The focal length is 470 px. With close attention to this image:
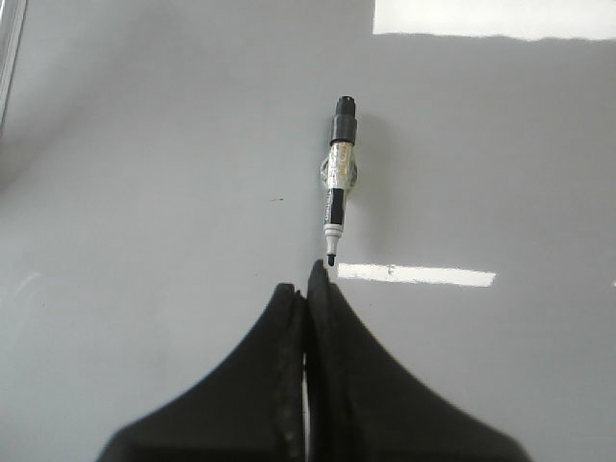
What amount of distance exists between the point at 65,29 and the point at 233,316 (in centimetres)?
29.2

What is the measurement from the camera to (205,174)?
390 mm

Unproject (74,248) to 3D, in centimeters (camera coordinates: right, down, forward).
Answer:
(-18.6, 3.1, 37.7)

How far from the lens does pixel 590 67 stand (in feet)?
1.345

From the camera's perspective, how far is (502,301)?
1.201 feet

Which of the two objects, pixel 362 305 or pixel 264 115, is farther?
pixel 264 115

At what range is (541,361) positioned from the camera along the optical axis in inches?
14.04

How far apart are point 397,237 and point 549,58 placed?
0.683ft

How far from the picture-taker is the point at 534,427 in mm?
347

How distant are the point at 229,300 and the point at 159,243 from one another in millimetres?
73

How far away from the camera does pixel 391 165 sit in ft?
1.285

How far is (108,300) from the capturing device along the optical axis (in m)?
0.368

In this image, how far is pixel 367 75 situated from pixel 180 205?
193mm

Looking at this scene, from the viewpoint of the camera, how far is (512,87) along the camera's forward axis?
406mm

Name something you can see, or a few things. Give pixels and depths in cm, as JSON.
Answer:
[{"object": "marker", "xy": [336, 179], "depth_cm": 36.2}]

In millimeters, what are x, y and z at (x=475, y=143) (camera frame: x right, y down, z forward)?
(139, -55, 395)

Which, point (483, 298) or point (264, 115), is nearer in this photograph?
point (483, 298)

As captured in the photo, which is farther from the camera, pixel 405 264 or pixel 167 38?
pixel 167 38
